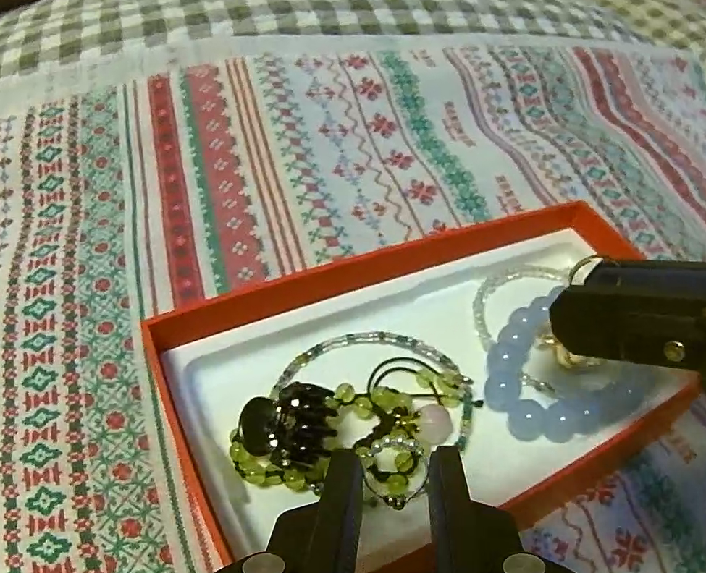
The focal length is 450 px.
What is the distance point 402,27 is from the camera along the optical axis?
1.218 ft

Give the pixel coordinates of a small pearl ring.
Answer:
[397, 469]

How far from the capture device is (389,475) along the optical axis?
14.5 cm

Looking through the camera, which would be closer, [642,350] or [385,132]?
[642,350]

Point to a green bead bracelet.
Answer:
[256, 461]

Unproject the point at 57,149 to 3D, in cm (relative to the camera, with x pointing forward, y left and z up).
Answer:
(29.2, 19.6, 9.2)

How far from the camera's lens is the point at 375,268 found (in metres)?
0.187

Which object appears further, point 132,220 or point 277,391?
point 132,220

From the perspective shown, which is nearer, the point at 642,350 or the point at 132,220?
the point at 642,350

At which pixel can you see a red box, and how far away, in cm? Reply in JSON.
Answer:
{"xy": [329, 281], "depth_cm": 18.1}

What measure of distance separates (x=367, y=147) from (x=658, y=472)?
9.01 inches

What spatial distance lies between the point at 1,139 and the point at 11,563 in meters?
0.283

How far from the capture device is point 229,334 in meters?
0.173

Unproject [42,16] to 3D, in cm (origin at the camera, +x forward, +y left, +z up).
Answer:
(38.2, 30.6, 26.3)

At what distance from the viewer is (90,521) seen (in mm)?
157

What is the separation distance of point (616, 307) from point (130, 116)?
0.993 ft

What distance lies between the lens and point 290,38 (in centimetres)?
35.1

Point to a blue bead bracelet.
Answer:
(517, 404)

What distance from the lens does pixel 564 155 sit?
30.3cm

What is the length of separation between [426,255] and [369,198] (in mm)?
87

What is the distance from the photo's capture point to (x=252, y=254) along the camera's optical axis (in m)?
0.244
